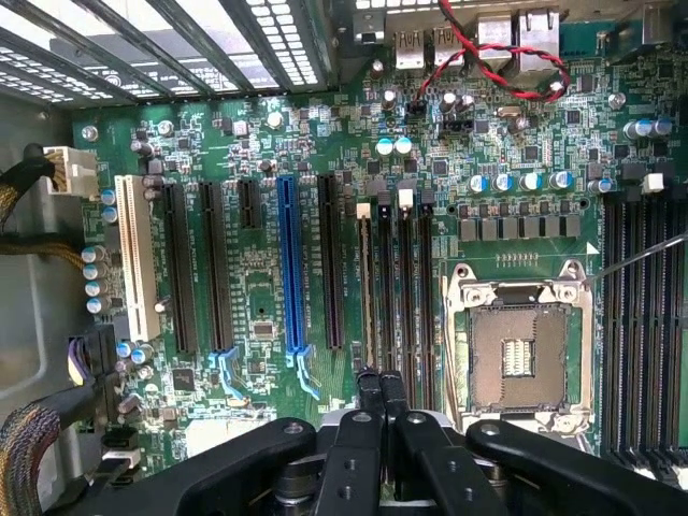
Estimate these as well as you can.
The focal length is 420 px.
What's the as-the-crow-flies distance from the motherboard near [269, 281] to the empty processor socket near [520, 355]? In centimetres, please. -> That's roughly 13.9 cm.
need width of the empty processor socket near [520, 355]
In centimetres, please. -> My estimate is 4.8 cm.
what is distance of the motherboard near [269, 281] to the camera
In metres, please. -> Its depth is about 0.226 m.
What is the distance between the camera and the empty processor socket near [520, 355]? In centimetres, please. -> Around 22.2 cm.
